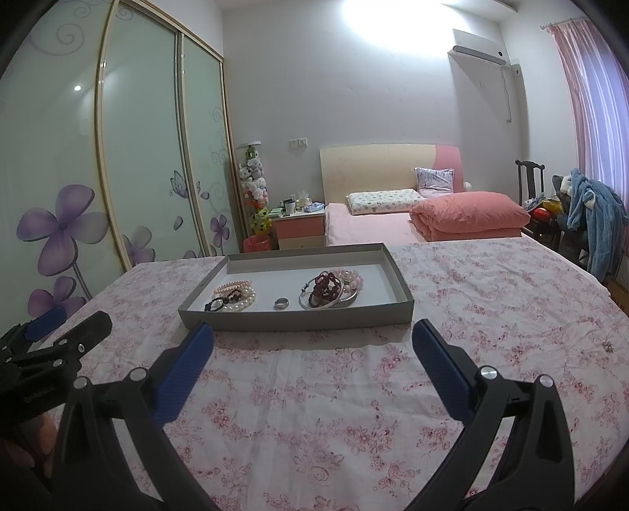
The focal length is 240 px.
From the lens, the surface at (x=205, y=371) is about 24.2 cm away.
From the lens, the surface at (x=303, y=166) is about 227.1 cm away.
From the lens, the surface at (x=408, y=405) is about 17.9 cm away.
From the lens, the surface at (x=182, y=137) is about 137.1 cm away.
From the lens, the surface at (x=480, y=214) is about 109.5 cm away.
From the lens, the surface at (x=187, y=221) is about 150.8 cm away.
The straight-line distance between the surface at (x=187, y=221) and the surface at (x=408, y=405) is 168.4 cm.
